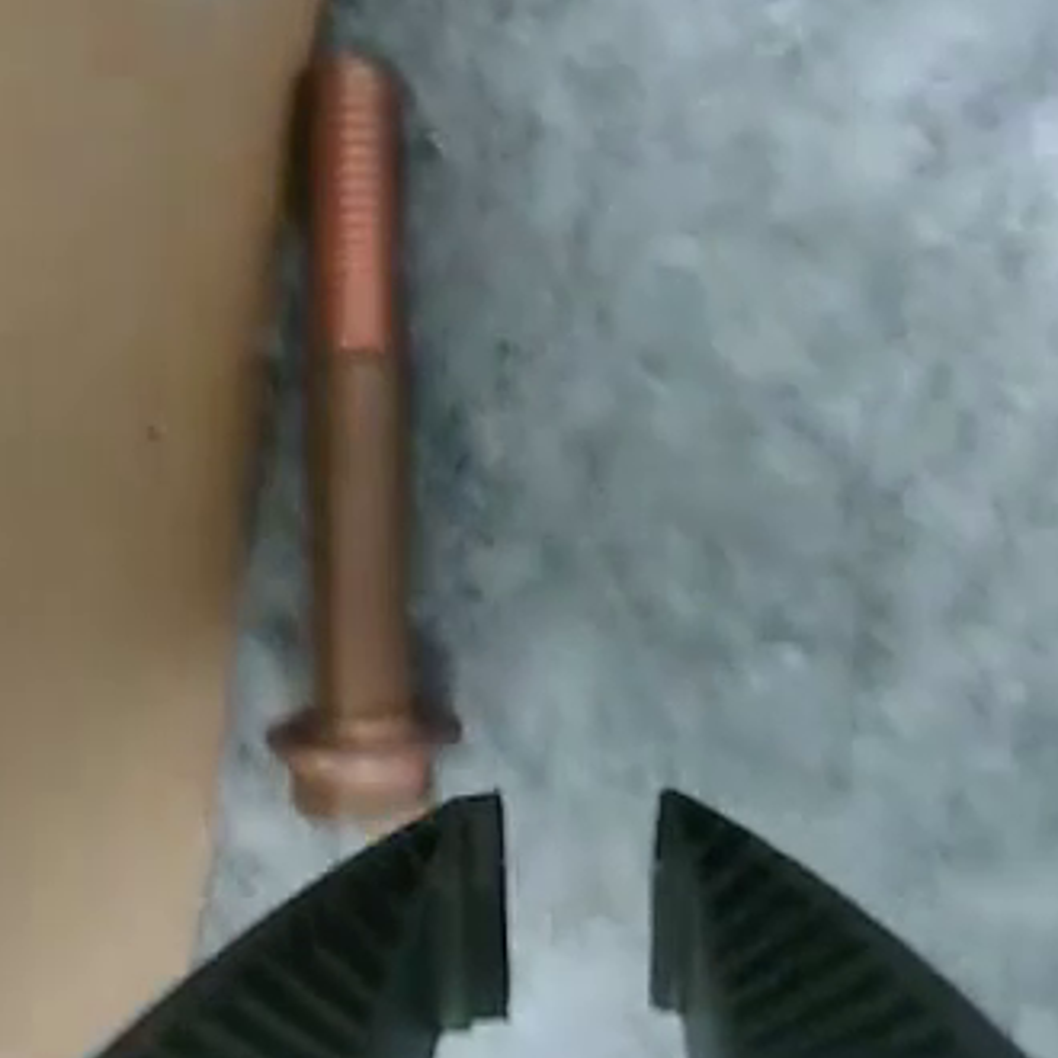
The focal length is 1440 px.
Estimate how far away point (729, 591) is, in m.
0.150
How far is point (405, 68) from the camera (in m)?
0.146
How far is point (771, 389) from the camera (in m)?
0.144
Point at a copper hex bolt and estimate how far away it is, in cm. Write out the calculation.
Location: (357, 748)
Opposite edges: (359, 818), (400, 107)
Span in the image = √((400 - 359)² + (818 - 107)²) = 712 px
Physical span ≈ 7.1 cm
Distance = focal length × physical span / span in the image = 1440 × 7.1 / 712 = 14.4 cm
